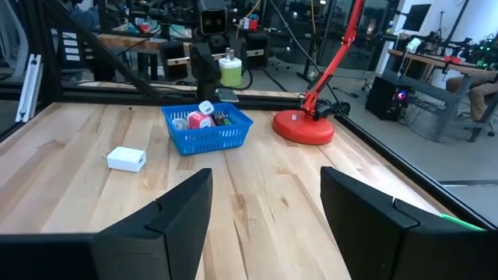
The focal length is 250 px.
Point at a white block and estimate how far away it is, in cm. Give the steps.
Position in the image: (127, 159)
Edge pixels: (124, 170), (128, 147)
Apparent size = sqrt((128 - 124)^2 + (170 - 147)^2) = 23 px
Actual size: about 3.8 cm
Distance from the camera = focal length * actual size / apparent size = 250 * 3.8 / 23 = 41.3 cm
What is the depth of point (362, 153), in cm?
55.8
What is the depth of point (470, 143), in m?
2.899
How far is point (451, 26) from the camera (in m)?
3.365
